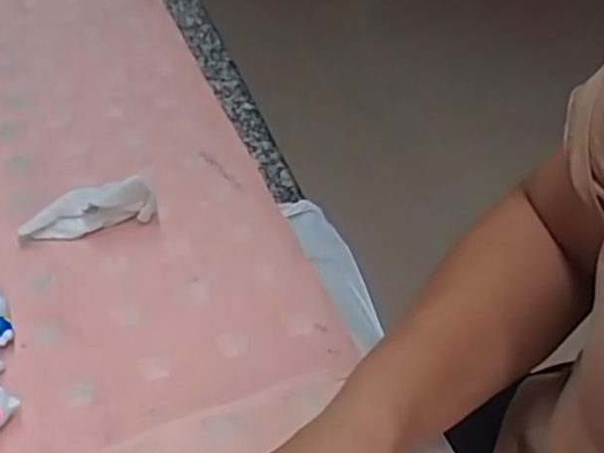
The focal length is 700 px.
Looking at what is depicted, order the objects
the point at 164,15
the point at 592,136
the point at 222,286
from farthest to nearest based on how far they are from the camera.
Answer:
the point at 164,15, the point at 222,286, the point at 592,136

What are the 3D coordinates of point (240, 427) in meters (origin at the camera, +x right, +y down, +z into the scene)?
(-0.032, 0.105, 0.364)

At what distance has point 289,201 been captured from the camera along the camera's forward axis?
49.8 centimetres

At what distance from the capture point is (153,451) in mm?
352

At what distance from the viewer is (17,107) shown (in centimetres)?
57.6

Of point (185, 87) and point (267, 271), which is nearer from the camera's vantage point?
point (267, 271)

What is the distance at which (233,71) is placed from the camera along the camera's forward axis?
0.633m

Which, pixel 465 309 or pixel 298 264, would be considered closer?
pixel 465 309

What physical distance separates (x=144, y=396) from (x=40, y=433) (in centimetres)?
5.6

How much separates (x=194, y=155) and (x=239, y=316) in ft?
0.537

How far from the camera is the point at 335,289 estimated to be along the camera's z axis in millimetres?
444

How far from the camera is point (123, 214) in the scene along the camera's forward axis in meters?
0.470

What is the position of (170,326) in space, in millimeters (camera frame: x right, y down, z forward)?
(-78, 59, 411)

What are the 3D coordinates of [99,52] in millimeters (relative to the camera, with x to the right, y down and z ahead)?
(-188, -161, 645)

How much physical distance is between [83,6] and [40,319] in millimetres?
420

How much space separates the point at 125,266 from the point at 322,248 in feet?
0.425

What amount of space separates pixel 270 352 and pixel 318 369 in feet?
0.097

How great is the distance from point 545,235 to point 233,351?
0.189 m

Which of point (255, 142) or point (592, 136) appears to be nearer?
point (592, 136)

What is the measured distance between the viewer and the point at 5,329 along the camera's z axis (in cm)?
39.4

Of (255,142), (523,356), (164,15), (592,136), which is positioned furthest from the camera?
(164,15)

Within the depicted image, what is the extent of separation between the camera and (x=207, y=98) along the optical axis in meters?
0.591

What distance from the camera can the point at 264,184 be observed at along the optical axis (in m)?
0.513
